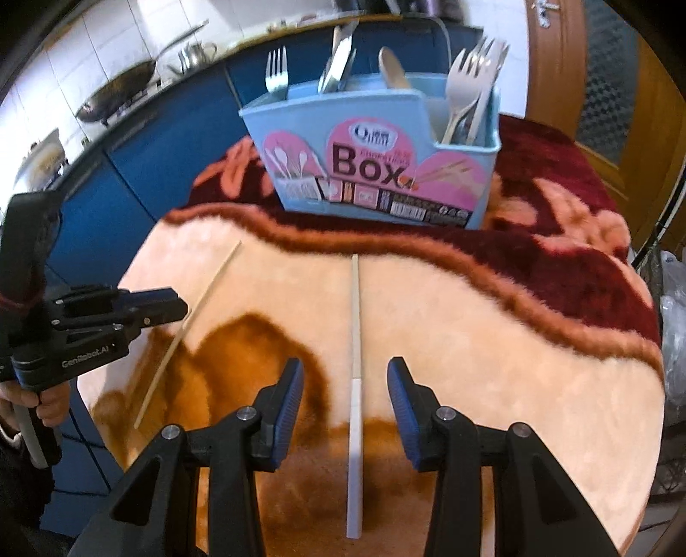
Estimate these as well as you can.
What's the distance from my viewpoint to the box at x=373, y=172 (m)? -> 0.167
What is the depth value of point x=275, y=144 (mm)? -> 172
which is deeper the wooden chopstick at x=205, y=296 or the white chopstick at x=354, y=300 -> wooden chopstick
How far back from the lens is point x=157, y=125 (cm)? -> 43.2
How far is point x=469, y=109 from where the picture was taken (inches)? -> 5.3
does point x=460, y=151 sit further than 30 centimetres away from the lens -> no
